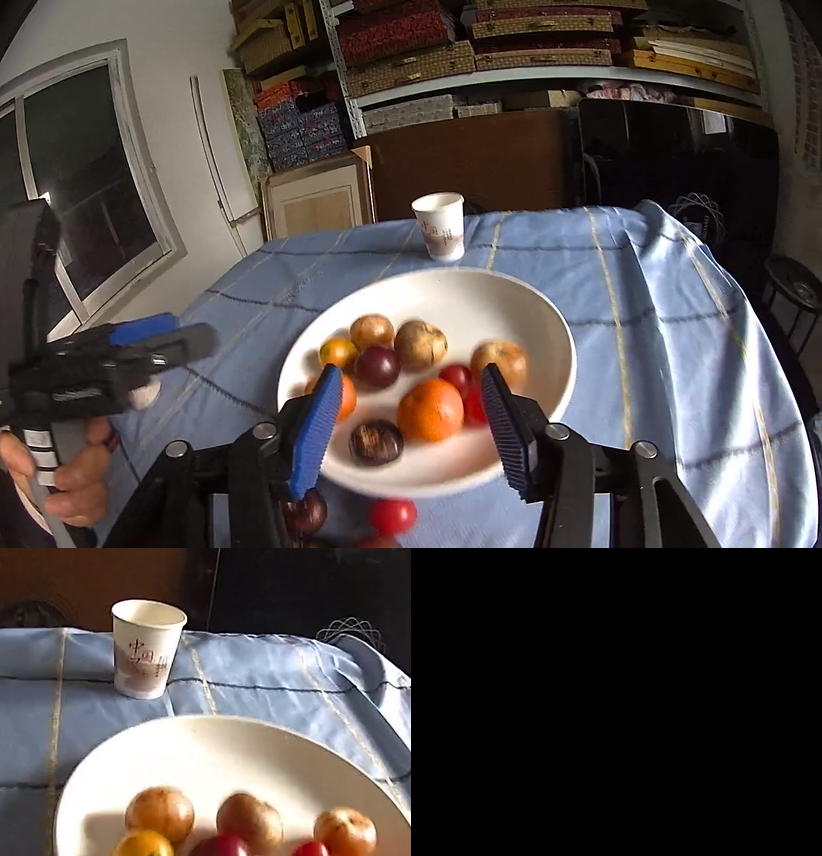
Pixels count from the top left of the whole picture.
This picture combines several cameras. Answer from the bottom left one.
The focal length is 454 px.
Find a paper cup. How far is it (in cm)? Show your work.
Pixel: (148, 658)
Edges: (113, 649), (177, 649)
Span in the image = 177 - 113 = 64 px
Actual span: about 6.1 cm
Depth = focal length * actual span / span in the image = 454 * 6.1 / 64 = 43.3 cm
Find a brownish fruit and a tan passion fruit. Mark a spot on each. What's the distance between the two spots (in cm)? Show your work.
Brownish fruit: pixel (160, 812), depth: about 27.4 cm
Tan passion fruit: pixel (250, 823), depth: about 27.2 cm
Difference in the image plane: about 5.6 cm
Depth difference = 27.4 - 27.2 = 0.2 cm
Distance = sqrt(difference in the image plane^2 + depth difference^2) = sqrt(5.6^2 + 0.2^2) = 5.6 cm
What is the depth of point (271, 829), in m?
0.273
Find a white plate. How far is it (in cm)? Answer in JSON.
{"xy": [220, 751], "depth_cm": 36.6}
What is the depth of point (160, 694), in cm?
45.7
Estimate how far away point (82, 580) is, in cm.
116.0
